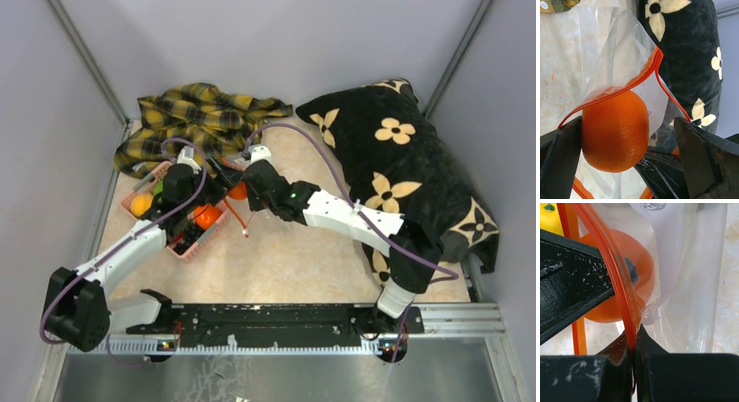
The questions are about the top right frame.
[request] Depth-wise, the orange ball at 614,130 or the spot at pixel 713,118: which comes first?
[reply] The orange ball at 614,130
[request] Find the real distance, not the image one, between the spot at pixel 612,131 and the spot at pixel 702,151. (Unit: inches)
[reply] 2.4 in
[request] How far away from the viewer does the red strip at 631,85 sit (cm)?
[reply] 12.8 cm
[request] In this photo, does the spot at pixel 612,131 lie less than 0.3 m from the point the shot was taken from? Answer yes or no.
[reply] Yes
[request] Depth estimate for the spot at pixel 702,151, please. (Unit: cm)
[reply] 9.4 cm
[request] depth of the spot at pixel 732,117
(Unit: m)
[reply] 0.710 m
